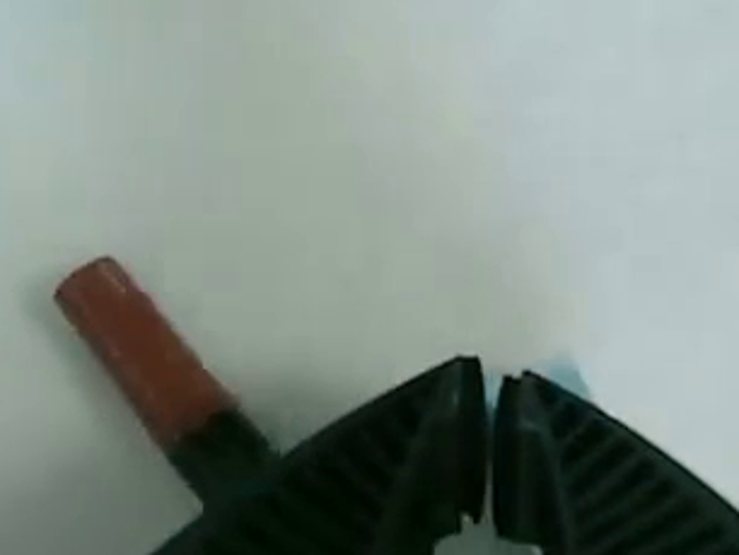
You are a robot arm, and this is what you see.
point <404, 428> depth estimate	5 inches
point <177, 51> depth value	7 inches
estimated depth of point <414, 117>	7 inches
